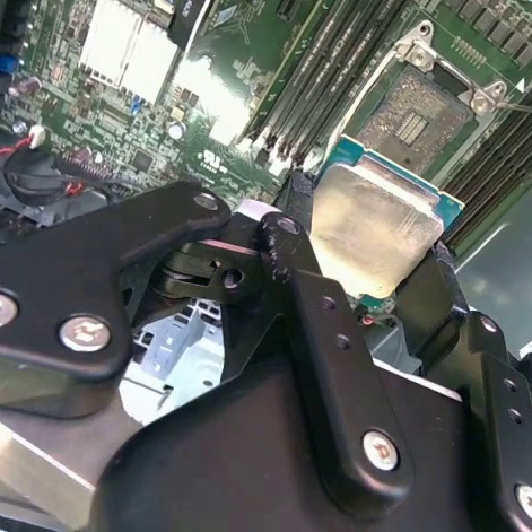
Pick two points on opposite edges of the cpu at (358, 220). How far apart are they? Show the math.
True size: about 4.2 cm
Edges: (313, 193), (422, 258)
Size in pixels = sqrt((422 - 313)^2 + (258 - 193)^2) = 127 px
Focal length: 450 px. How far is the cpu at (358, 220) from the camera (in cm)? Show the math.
Depth = focal length * true size / size in pixels = 450 * 4.2 / 127 = 14.9 cm
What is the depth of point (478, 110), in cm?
26.2
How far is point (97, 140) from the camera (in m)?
0.282
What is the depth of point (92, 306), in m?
0.064
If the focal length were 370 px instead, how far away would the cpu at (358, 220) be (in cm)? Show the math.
Depth = focal length * true size / size in pixels = 370 * 4.2 / 127 = 12.2 cm
